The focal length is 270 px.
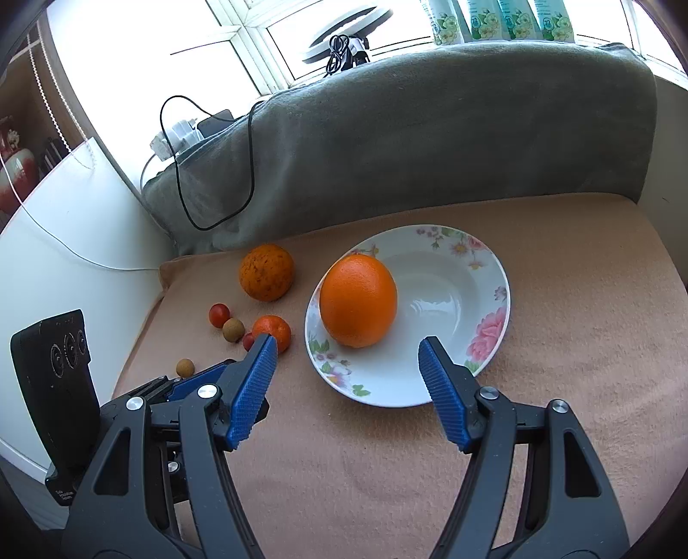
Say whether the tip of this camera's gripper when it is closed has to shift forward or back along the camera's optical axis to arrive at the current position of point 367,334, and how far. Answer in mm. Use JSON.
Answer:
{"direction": "forward", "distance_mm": 75}

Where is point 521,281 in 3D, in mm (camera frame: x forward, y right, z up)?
(203, 159, -9)

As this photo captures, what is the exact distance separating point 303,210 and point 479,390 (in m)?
0.286

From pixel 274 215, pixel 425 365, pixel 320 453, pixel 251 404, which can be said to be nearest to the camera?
pixel 251 404

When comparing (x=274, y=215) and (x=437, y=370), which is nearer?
(x=437, y=370)

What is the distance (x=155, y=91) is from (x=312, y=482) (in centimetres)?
78.4

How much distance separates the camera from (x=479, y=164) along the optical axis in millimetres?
236

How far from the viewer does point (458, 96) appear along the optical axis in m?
0.186

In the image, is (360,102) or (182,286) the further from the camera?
(182,286)

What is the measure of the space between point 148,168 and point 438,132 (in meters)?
0.545

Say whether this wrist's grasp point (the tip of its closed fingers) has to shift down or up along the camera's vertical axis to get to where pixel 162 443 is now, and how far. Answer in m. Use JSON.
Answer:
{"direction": "down", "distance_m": 0.020}

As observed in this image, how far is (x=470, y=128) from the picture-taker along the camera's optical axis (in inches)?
8.19

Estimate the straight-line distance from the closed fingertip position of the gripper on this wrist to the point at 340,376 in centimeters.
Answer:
7.7

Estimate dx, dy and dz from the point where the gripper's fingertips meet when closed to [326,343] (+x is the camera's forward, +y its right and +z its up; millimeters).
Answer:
(95, -18, -26)

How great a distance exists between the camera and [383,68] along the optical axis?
18.9 centimetres

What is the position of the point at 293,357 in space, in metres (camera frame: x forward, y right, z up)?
(0.254, -0.054, -0.087)

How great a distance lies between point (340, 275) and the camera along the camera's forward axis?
0.213 metres

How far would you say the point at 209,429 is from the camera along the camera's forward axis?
0.057m

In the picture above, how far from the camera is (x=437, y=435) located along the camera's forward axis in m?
0.154

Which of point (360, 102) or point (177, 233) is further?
point (177, 233)

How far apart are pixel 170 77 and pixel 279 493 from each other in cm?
84.1

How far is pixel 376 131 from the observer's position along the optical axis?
0.232 meters

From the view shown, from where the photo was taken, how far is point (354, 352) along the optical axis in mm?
220

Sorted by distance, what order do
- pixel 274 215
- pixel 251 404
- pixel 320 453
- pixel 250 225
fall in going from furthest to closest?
pixel 250 225
pixel 274 215
pixel 320 453
pixel 251 404

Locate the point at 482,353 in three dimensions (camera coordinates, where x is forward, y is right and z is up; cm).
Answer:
(15.7, 9.2, -5.6)

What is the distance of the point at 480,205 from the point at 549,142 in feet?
0.376

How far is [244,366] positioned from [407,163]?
245 mm
